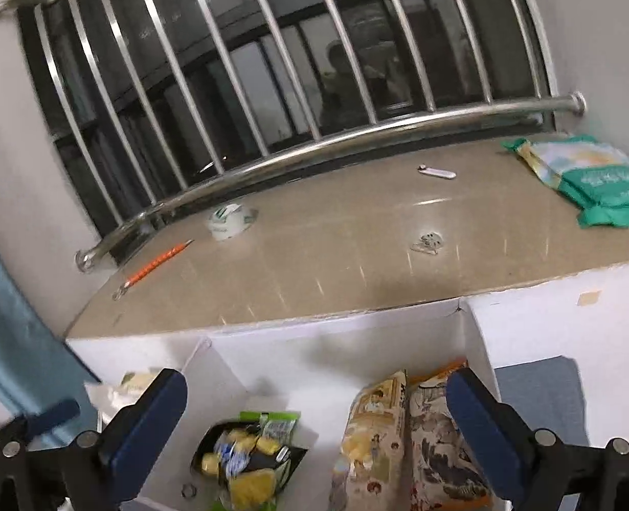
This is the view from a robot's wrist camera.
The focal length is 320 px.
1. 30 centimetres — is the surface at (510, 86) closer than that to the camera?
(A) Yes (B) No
(B)
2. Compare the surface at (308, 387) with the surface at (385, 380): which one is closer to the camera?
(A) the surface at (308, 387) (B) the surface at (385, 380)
(B)
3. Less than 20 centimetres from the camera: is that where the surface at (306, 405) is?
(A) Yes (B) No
(B)
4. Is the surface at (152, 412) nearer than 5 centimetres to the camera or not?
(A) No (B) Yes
(A)
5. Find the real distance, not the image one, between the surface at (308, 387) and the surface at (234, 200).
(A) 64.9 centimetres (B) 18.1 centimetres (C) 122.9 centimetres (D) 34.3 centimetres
(A)
